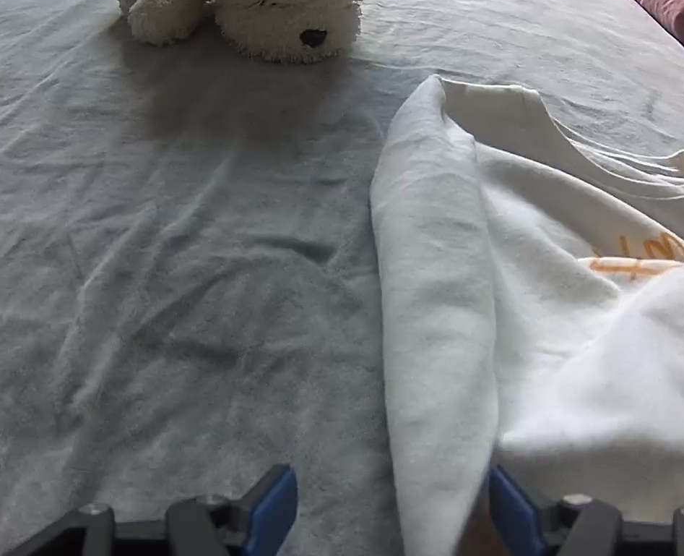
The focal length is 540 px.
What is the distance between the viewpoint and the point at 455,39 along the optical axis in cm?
46.5

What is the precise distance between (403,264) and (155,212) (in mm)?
124

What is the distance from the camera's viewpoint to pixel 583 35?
0.56 meters

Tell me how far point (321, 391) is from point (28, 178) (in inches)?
8.38

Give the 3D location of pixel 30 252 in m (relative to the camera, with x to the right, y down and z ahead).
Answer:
(-0.149, -0.016, 0.228)

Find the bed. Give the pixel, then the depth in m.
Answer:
(74, 244), 0.233 m

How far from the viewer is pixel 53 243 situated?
233 mm

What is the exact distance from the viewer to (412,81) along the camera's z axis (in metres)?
0.38

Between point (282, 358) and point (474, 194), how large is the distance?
110 mm

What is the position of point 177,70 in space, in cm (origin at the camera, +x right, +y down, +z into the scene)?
(-12.1, -15.3, 36.3)

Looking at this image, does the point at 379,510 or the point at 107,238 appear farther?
the point at 107,238

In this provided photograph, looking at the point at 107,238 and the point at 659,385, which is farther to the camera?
the point at 107,238

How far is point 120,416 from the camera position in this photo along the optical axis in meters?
0.18

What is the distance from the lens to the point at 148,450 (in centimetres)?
16.8

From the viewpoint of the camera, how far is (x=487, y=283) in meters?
0.20

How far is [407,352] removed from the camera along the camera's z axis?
0.603ft

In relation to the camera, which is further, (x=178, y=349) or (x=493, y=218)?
(x=493, y=218)

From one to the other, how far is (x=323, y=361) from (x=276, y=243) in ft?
0.22
